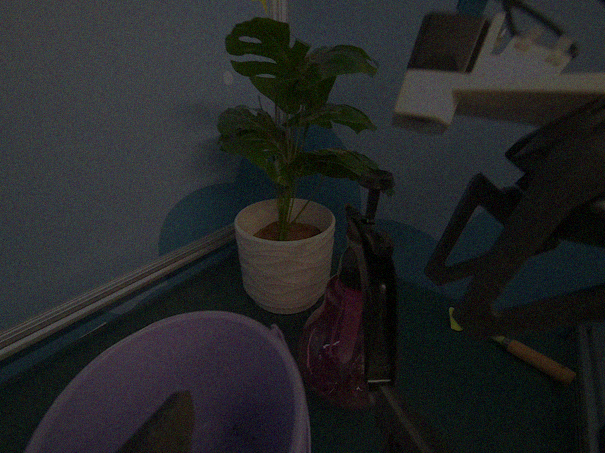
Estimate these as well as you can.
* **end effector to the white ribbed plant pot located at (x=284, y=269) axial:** 0.317 m
